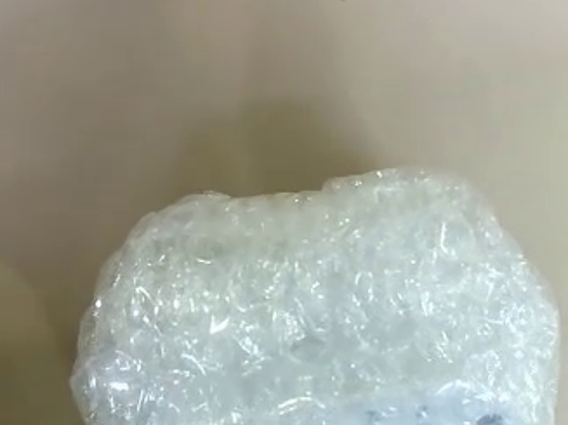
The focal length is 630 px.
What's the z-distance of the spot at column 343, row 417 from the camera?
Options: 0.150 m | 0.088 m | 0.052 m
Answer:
0.088 m
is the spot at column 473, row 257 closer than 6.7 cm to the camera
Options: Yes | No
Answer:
No
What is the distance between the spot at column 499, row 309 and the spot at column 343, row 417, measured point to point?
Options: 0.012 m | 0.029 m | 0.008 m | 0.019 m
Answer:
0.029 m
